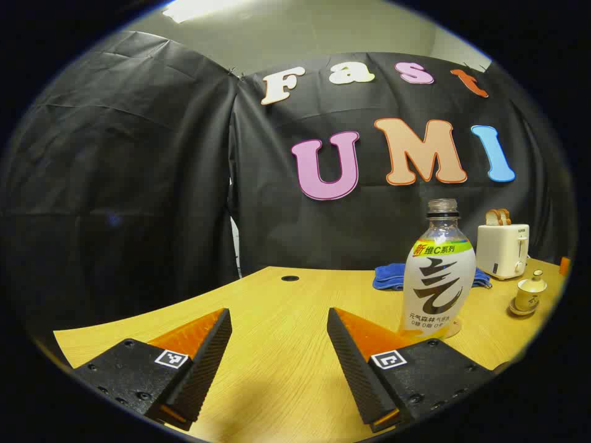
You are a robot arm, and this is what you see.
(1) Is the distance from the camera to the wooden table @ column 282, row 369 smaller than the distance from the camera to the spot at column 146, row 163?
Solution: Yes
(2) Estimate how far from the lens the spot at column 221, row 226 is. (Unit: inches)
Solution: 32.1 inches
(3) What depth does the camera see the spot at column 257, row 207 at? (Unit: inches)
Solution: 33.3 inches
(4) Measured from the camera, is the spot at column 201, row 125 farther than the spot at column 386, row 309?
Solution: Yes
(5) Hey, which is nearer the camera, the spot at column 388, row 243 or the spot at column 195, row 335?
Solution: The spot at column 195, row 335
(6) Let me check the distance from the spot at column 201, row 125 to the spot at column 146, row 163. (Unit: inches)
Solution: 14.2 inches
